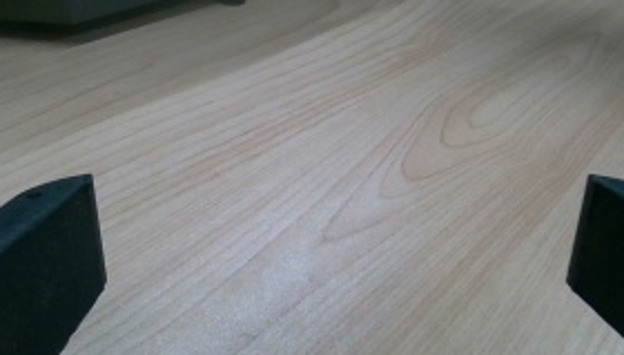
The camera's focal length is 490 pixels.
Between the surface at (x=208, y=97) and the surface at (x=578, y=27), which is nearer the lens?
Between the surface at (x=578, y=27) and the surface at (x=208, y=97), the lens is nearest to the surface at (x=208, y=97).
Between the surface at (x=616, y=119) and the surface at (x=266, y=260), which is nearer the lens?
Between the surface at (x=266, y=260) and the surface at (x=616, y=119), the lens is nearest to the surface at (x=266, y=260).
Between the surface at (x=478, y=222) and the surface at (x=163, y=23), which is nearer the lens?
Between the surface at (x=163, y=23) and the surface at (x=478, y=222), the lens is nearest to the surface at (x=478, y=222).
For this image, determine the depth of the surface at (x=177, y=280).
The range from the camera to the surface at (x=177, y=280) is 0.170 m.
